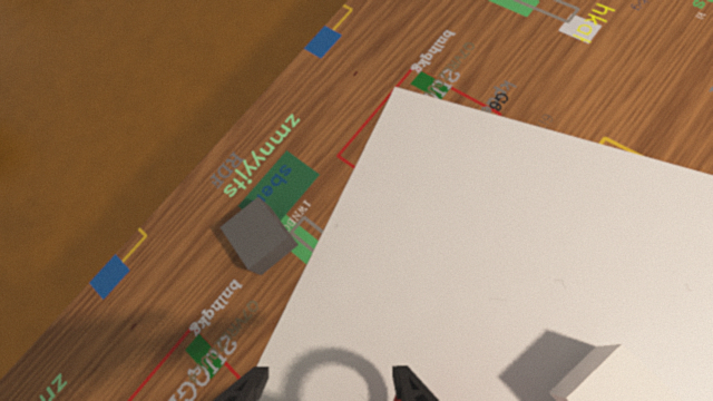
Could you estimate how far the block at column 259, row 236 is from the camera (metres)? Answer: 0.311 metres
Give me the range from the camera to the point at column 601, row 267. (Unit: metres) Answer: 0.279 metres
I'd like the distance from the camera to the point at column 508, row 197. (Unit: metres) Answer: 0.308 metres
I need to know if the point at column 365, row 379 is closer than 0.43 metres to the camera. Answer: yes
Give me the depth of the point at column 15, row 238. (Unit: metres) Answer: 1.267 metres
What's the depth of the point at column 46, row 101 in this frame (metres)? Answer: 1.447 metres
